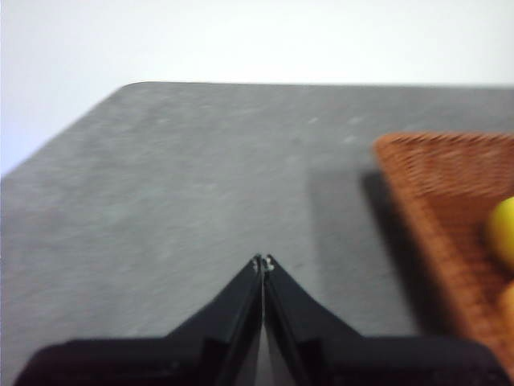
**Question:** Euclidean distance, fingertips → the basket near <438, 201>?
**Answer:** 29.5 cm

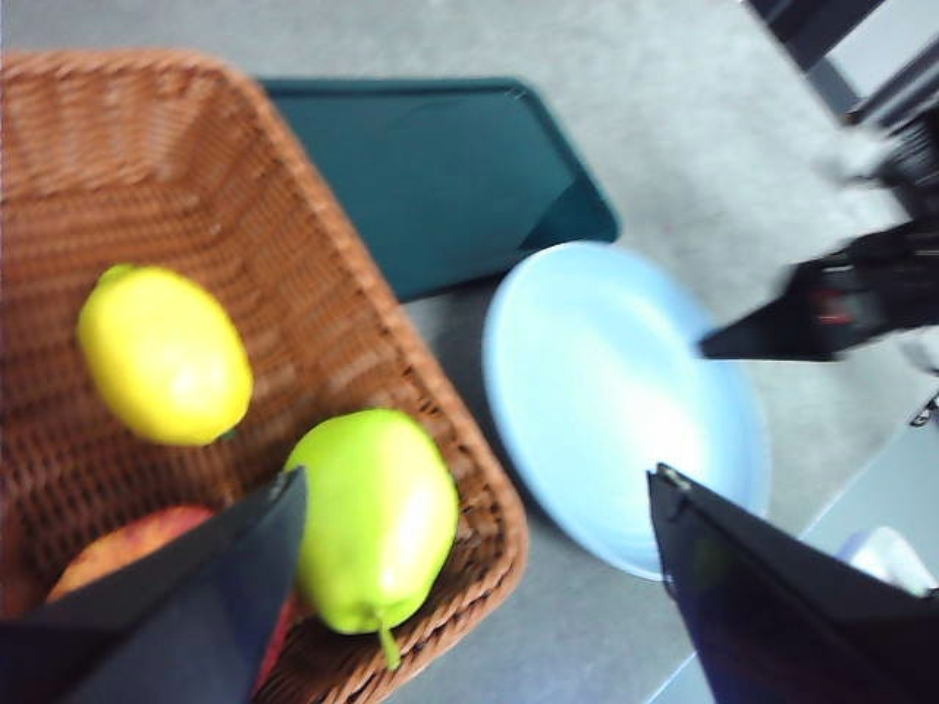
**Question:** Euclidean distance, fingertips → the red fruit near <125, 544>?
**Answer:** 14.0 cm

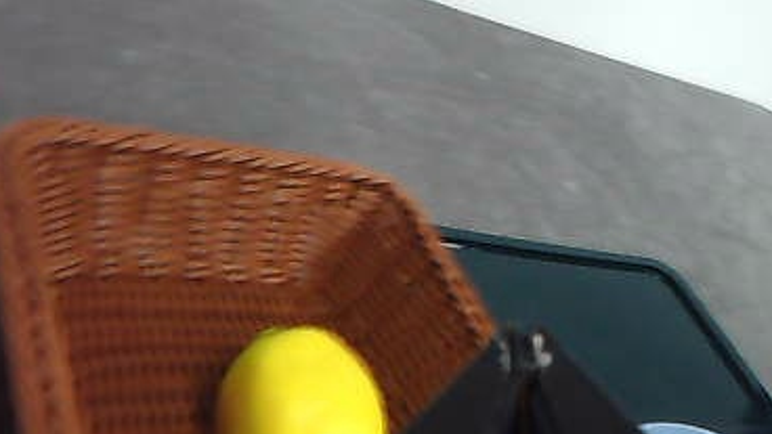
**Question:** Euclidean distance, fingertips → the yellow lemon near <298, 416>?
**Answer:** 21.1 cm

